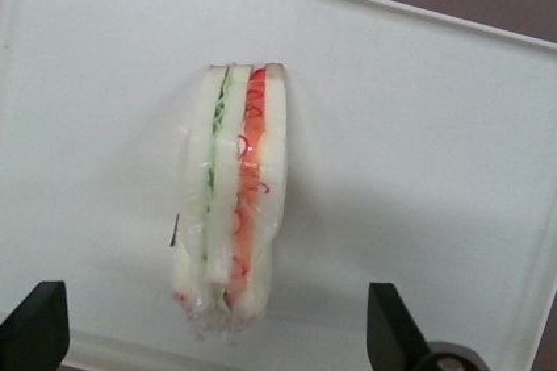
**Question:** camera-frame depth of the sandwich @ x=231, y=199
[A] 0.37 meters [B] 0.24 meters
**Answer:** [B]

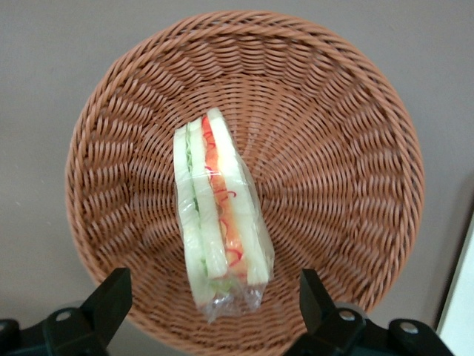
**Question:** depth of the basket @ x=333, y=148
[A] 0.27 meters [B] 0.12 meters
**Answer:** [A]

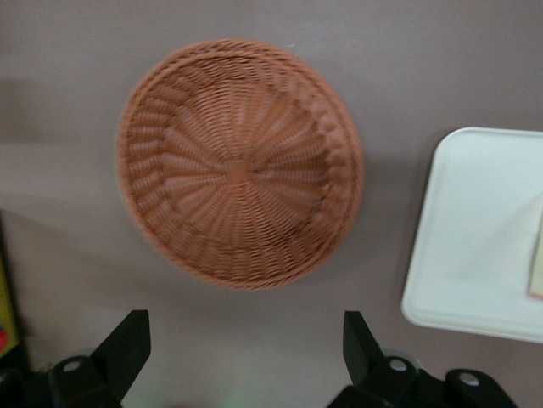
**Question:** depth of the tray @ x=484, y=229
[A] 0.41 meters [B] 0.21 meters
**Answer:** [A]

